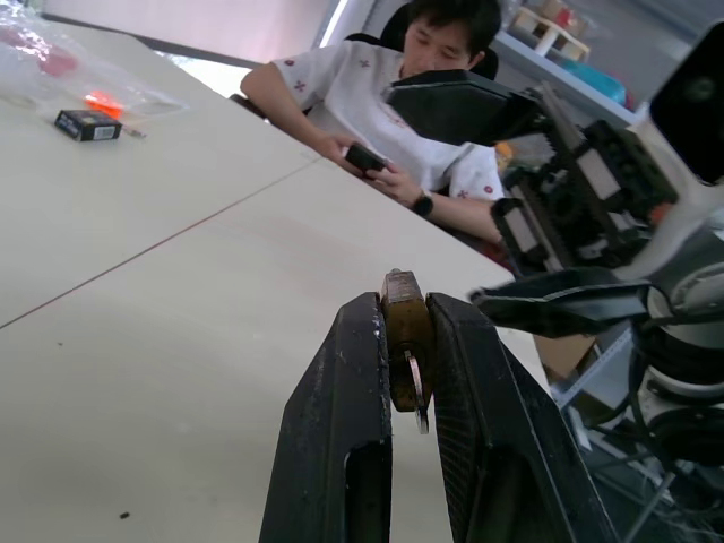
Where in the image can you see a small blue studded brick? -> I can't spot any small blue studded brick.
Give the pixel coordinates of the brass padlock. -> (406, 328)
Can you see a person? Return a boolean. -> True
